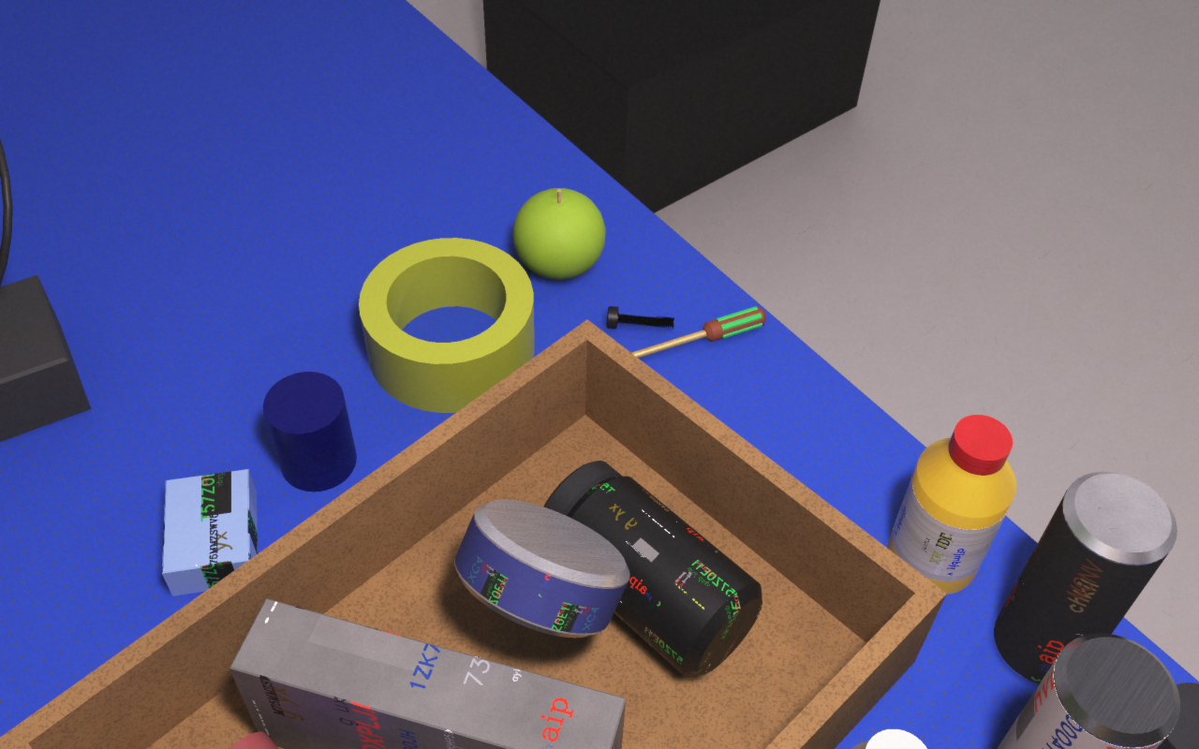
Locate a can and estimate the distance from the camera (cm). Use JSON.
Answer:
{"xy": [541, 568], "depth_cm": 58.2}

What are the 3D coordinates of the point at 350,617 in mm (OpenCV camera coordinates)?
(-139, 136, 689)

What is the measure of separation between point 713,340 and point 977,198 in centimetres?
146.0

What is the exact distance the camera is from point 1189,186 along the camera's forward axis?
216.7 centimetres

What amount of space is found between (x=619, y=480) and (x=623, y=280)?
22.4 cm

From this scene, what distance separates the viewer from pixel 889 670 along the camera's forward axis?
2.075 ft

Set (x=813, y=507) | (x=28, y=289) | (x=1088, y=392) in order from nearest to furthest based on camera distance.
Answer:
(x=813, y=507), (x=28, y=289), (x=1088, y=392)

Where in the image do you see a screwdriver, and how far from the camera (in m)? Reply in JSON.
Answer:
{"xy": [715, 330], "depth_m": 0.821}

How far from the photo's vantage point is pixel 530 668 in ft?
2.203

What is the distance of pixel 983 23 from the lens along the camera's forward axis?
97.32 inches

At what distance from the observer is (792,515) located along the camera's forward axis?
26.35 inches

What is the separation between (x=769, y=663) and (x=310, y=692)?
0.251 meters

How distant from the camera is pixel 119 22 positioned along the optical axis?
1050mm

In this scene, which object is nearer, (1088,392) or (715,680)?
(715,680)

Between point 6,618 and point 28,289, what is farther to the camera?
point 28,289

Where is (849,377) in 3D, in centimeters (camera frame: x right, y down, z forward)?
(37.7, 0.5, 186.6)

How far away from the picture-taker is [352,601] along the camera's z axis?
27.37 inches

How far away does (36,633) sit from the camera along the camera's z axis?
0.681m

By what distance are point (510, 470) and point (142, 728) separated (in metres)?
0.251
